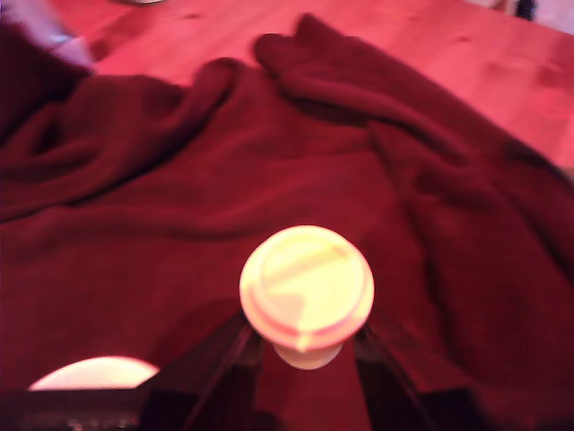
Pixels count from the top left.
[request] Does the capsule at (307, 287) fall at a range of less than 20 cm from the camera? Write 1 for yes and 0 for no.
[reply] 1
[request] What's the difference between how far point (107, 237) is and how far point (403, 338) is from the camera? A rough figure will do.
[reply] 20 cm
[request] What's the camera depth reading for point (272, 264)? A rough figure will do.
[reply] 11 cm
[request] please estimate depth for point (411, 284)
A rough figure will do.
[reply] 26 cm
